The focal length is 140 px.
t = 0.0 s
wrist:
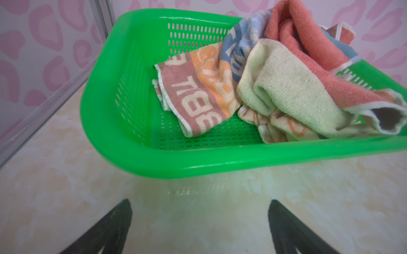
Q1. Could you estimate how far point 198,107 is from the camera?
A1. 214 mm

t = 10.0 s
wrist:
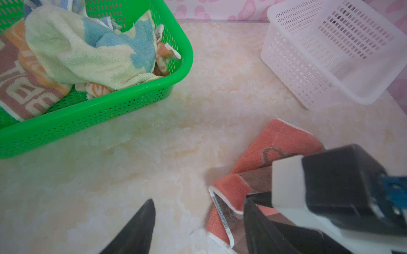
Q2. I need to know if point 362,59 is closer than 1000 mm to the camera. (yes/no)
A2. yes

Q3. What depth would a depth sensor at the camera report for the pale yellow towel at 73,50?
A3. 179 mm

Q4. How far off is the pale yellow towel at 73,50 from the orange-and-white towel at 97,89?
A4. 53 mm

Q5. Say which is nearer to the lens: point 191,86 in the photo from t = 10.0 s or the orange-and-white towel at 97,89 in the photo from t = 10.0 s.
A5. the orange-and-white towel at 97,89 in the photo from t = 10.0 s

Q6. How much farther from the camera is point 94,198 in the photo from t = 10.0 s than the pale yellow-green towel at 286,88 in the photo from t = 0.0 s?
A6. 55 mm

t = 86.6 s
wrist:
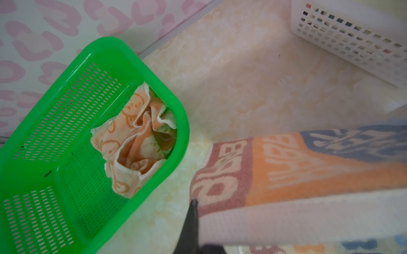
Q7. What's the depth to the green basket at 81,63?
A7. 256 mm

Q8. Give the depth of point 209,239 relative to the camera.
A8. 62 mm

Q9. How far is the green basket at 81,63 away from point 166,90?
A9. 184 mm

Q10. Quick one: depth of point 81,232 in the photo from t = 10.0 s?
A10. 205 mm

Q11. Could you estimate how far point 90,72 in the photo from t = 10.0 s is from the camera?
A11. 195 mm

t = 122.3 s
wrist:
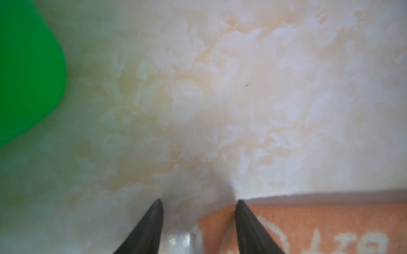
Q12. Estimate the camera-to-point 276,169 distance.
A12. 100 mm

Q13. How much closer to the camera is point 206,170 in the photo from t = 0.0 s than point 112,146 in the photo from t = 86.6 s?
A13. 187 mm

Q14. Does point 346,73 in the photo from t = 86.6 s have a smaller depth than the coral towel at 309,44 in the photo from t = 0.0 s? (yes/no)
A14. no

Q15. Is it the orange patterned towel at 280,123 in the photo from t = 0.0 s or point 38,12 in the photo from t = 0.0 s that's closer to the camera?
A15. the orange patterned towel at 280,123 in the photo from t = 0.0 s

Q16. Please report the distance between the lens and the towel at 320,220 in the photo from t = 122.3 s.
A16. 100 mm

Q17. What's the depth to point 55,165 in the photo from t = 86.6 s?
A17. 338 mm

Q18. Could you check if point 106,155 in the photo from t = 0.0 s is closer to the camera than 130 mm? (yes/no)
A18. yes

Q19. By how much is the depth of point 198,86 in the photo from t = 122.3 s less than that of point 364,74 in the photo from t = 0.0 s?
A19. 128 mm

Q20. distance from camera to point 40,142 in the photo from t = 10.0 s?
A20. 218 mm

